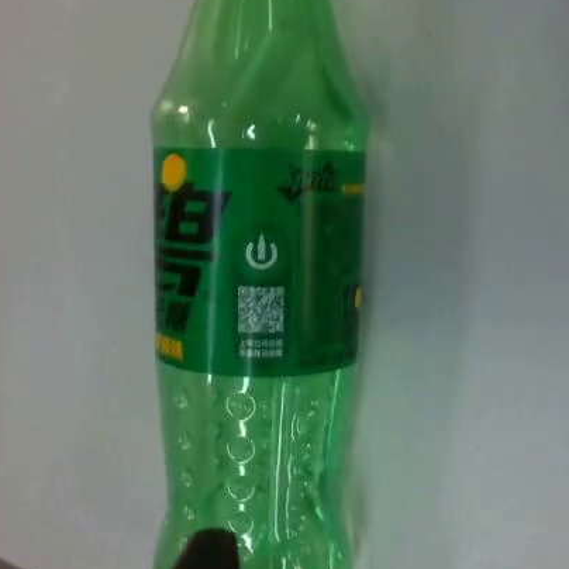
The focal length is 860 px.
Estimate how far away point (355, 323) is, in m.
0.243
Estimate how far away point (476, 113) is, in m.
0.251
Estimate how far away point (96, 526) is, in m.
0.309
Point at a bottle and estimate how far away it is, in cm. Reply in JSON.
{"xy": [259, 119], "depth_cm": 21.5}
